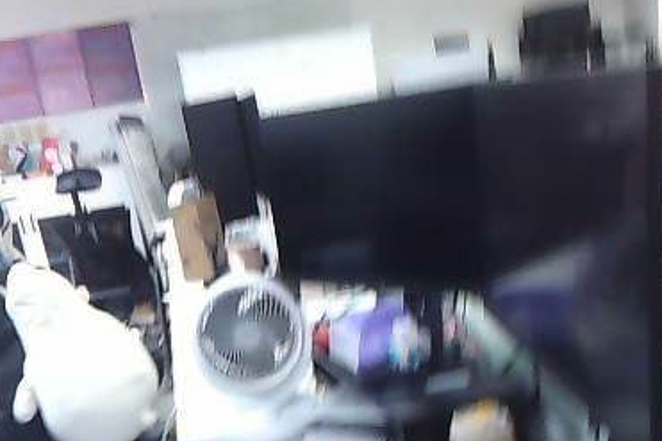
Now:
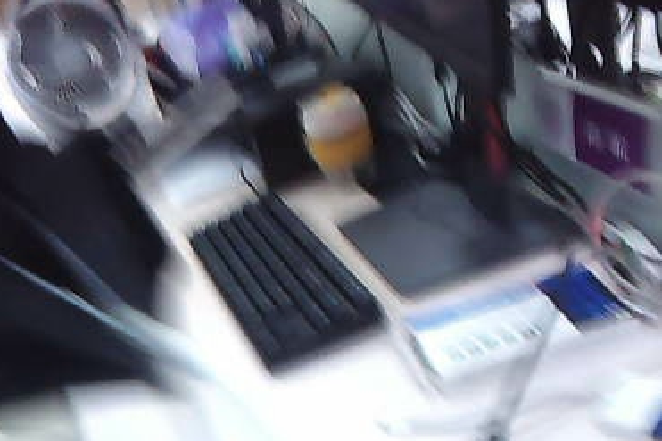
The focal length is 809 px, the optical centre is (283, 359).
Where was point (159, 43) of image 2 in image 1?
[328, 334]
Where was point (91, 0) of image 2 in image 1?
[275, 287]
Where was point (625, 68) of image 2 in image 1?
out of view
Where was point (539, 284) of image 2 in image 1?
out of view
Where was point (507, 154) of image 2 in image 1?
out of view
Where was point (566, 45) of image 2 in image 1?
out of view
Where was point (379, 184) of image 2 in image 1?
out of view
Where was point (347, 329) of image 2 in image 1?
out of view
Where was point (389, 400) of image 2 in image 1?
out of view
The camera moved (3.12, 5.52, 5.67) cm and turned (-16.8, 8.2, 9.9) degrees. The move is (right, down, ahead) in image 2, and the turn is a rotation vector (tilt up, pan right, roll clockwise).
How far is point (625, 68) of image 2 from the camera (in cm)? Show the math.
Match in image 1: out of view, so can't triangulate
Depth ≈ 91.2 cm
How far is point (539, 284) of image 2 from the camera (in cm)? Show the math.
Match in image 1: out of view, so can't triangulate
Depth ≈ 81.3 cm
